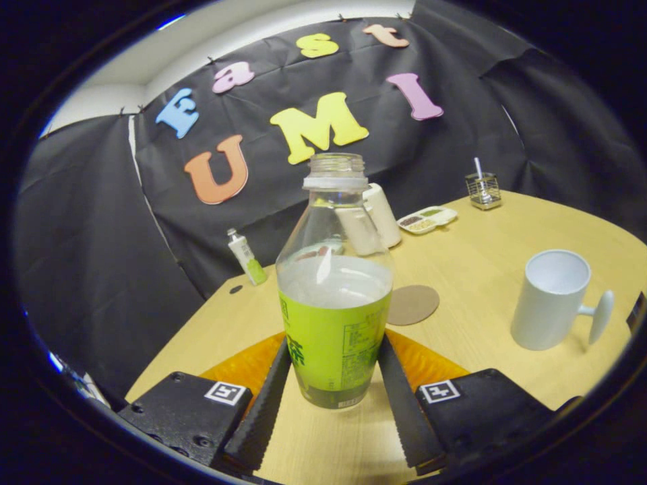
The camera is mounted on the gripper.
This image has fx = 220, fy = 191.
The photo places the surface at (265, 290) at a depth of 576 mm.
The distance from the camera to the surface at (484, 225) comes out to 426 mm.
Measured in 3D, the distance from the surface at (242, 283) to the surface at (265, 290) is 196 mm.
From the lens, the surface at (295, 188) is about 800 mm away.
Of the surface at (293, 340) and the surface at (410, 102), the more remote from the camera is the surface at (410, 102).
